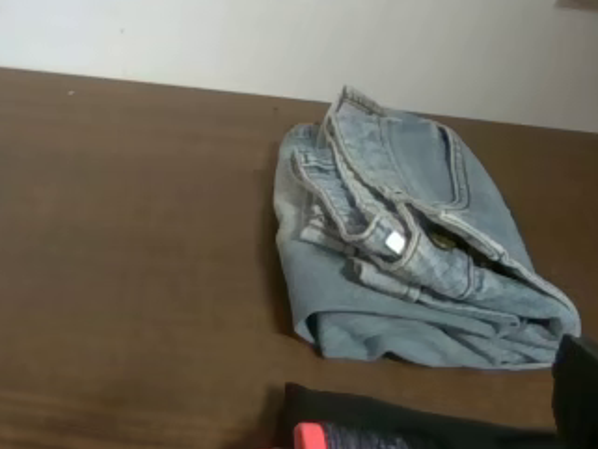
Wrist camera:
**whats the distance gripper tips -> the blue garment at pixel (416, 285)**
Around 9.9 in to the blue garment at pixel (416, 285).

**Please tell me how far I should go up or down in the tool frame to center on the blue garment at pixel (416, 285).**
The TCP, moving up or down in the end effector's frame to center on the blue garment at pixel (416, 285), needs to go 4.8 in down.

